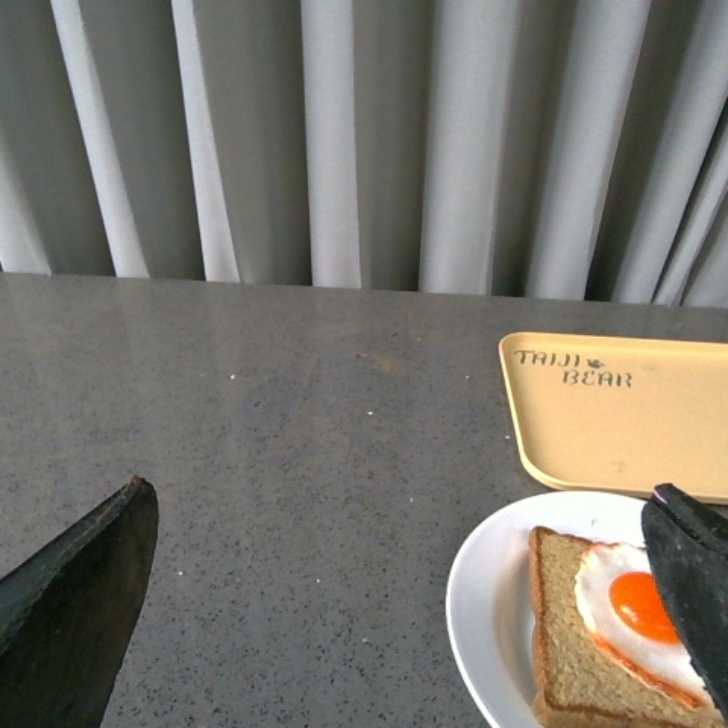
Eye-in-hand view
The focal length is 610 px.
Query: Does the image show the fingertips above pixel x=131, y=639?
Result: Yes.
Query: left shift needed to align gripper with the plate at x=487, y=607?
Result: No.
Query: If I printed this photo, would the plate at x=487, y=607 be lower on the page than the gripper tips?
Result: Yes.
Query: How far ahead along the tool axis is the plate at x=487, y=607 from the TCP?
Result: About 14.5 centimeters.
